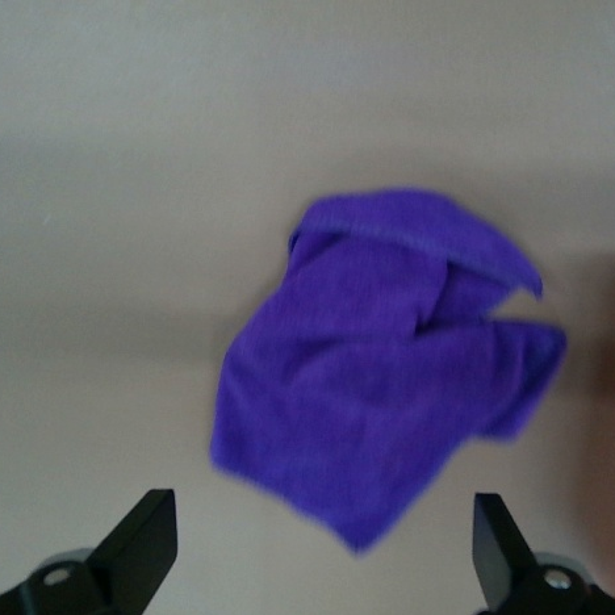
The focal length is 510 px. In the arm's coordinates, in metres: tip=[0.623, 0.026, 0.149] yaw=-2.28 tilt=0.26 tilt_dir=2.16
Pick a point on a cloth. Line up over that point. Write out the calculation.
Cloth: at (373, 364)
Going straight down, the gripper lands at: (356, 349)
Offset right in the picture ≈ 0.010 m
Offset up in the picture ≈ -0.009 m
Picture right, in the arm's axes = (cos(yaw), sin(yaw)) = (cos(-2.28), sin(-2.28)) = (-0.651, -0.759)
Picture up, in the arm's axes = (-sin(yaw), cos(yaw)) = (0.759, -0.651)
Move = offset right * picture right + offset up * picture up = 0.010 * (-0.651, -0.759) + (-0.009) * (0.759, -0.651) = (-0.013, -0.002) m
New position = tip + move = (0.623, 0.026) + (-0.013, -0.002) = (0.610, 0.024) m
Length of the move = sqrt((-0.013)^2 + (-0.002)^2) = 0.013 m
Lined up before the move (within 0.02 m)? 0.013 < 0.02, so yes
